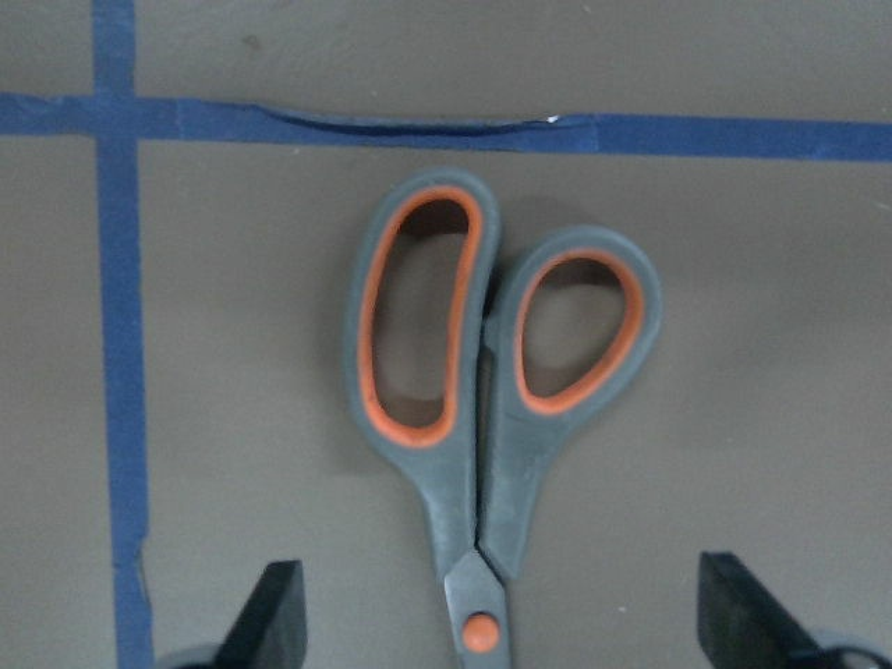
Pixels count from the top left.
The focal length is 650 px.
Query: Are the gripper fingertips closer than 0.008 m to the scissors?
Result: No.
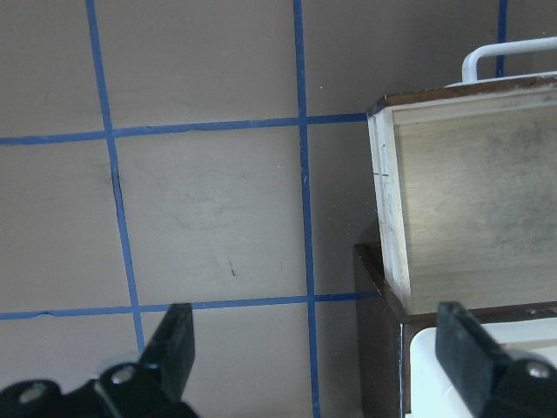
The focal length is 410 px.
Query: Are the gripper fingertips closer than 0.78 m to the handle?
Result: Yes.
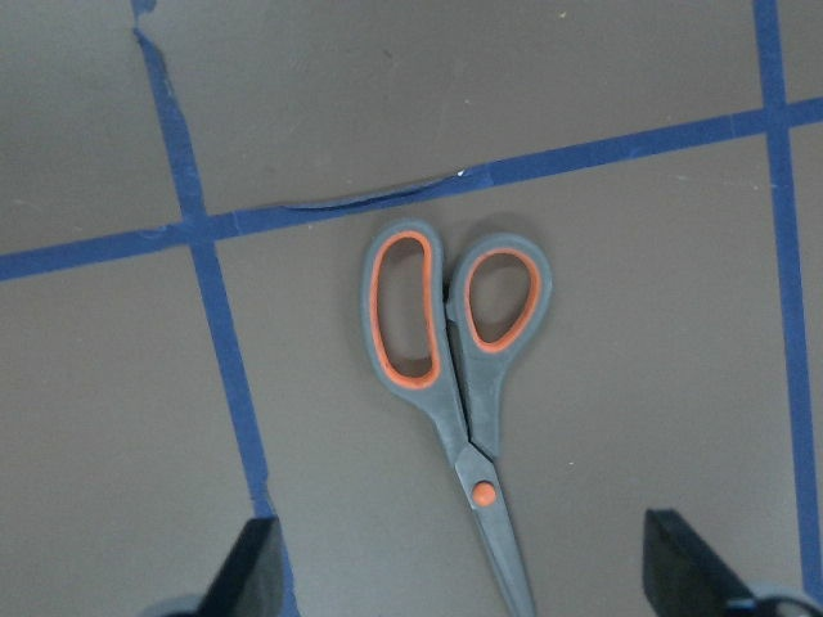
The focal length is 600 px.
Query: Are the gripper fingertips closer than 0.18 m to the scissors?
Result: Yes.
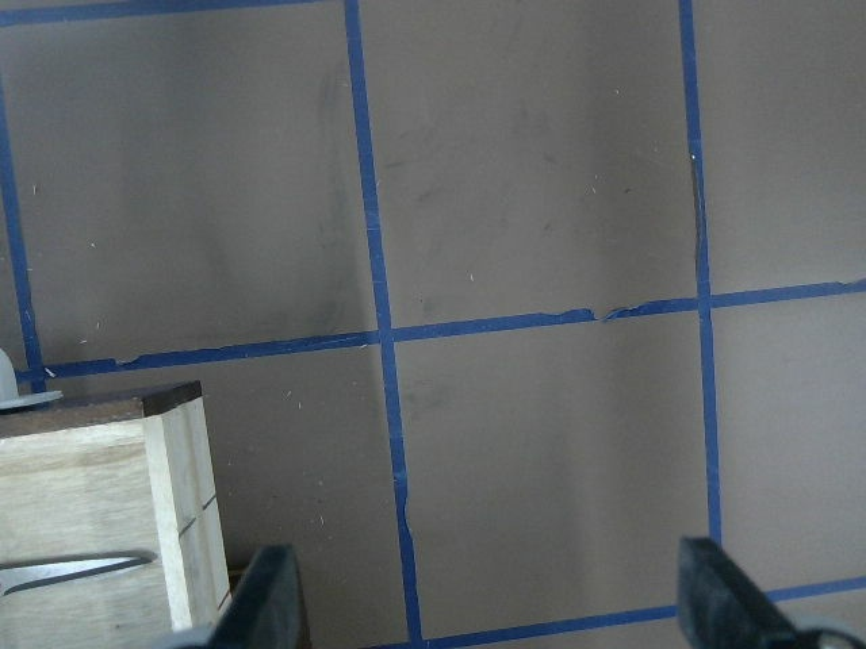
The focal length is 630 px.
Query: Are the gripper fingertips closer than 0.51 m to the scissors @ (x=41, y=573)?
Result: Yes.
